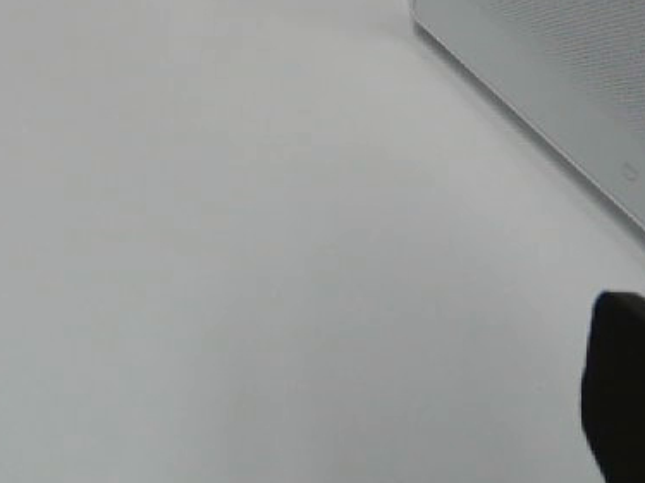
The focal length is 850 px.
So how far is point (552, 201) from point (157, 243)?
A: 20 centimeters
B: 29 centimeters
A
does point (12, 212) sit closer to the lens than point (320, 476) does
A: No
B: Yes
A
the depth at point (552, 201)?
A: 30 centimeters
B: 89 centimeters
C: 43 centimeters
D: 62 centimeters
C
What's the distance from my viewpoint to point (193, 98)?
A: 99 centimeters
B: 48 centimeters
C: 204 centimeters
B
